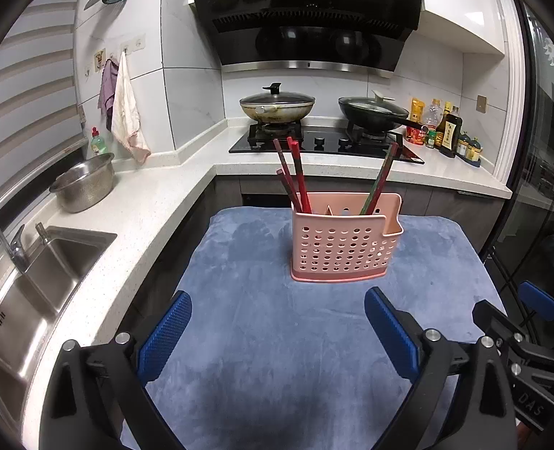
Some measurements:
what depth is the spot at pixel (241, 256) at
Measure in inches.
It's roughly 17.3 inches from the lens.
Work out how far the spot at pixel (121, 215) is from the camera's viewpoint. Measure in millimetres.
Depth: 471 millimetres.
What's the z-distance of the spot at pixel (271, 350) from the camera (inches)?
11.3 inches.
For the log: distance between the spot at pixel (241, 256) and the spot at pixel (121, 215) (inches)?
I'd say 13.6 inches.
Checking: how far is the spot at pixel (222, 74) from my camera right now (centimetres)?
Looks like 98.5 centimetres.
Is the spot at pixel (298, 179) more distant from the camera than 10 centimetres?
Yes.
